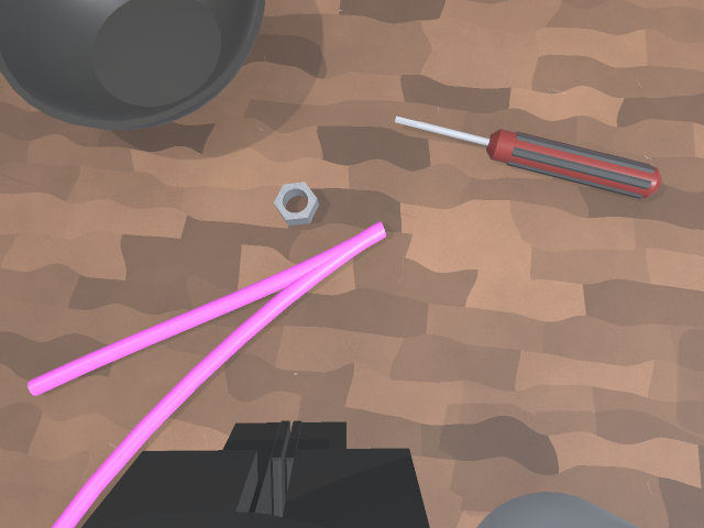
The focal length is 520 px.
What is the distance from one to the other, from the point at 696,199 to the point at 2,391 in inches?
11.90

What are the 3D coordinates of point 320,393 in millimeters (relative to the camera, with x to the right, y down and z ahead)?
(-13, 52, 209)

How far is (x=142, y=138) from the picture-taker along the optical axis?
238mm

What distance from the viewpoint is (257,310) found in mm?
212

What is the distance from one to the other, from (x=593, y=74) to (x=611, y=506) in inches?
7.21

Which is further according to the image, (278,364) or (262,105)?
(262,105)

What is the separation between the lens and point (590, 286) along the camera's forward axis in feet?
0.704

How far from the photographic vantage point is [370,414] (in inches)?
8.13

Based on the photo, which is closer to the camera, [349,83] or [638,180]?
[638,180]

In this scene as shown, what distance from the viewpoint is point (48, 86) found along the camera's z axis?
0.729 ft

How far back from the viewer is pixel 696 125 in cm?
22.9

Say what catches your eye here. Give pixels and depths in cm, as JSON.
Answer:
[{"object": "nut", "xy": [294, 191], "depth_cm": 22.4}, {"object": "bowl", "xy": [124, 56], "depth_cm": 24.4}, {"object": "screwdriver", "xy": [561, 160], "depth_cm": 21.3}]

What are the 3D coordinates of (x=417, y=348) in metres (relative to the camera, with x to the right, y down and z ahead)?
(0.027, 0.034, 0.212)

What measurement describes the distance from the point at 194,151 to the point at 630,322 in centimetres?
20.1

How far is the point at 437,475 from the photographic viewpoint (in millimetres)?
200

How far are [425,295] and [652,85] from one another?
142 millimetres

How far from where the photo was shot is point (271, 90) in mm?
241
